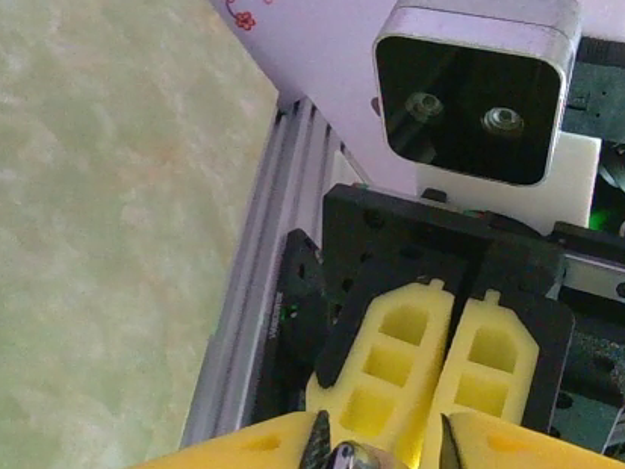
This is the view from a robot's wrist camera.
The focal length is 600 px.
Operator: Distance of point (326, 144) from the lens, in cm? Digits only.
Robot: 66.7
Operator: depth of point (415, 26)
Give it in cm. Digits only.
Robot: 12.0
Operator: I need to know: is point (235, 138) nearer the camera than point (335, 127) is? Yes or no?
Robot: Yes
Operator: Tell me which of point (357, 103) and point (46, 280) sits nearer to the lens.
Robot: point (46, 280)
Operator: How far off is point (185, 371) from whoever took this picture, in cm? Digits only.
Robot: 34.7
